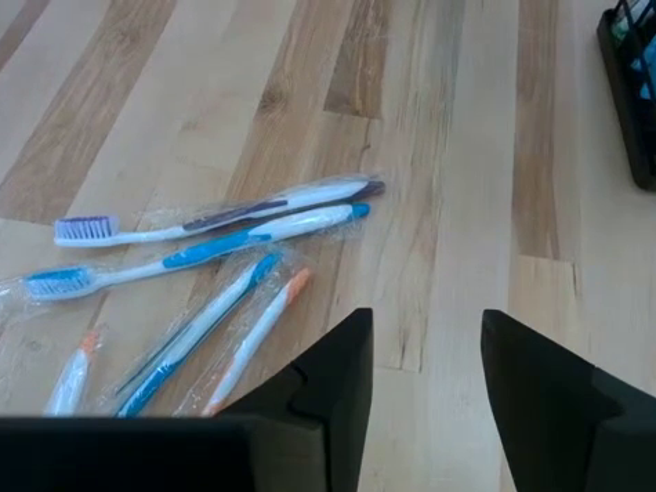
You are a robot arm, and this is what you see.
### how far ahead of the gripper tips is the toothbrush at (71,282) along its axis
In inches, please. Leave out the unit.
4.5

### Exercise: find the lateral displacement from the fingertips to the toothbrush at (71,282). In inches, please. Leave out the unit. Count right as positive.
-6.8

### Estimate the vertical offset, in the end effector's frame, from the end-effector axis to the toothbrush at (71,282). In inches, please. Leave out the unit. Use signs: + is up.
-1.6

